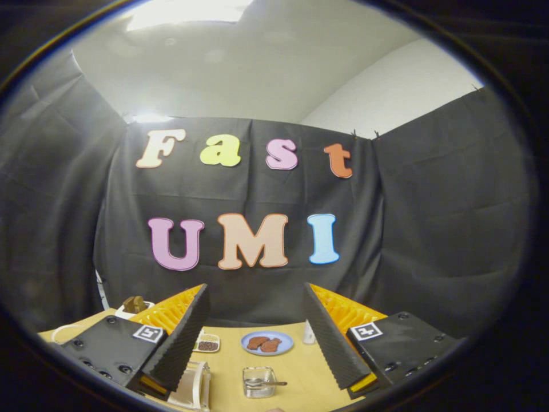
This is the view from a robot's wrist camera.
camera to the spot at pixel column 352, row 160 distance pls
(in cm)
116.3 centimeters

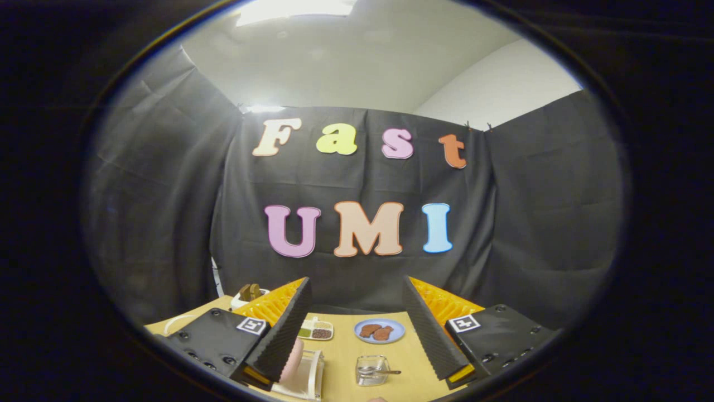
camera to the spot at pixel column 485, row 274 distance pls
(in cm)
85.3 centimeters

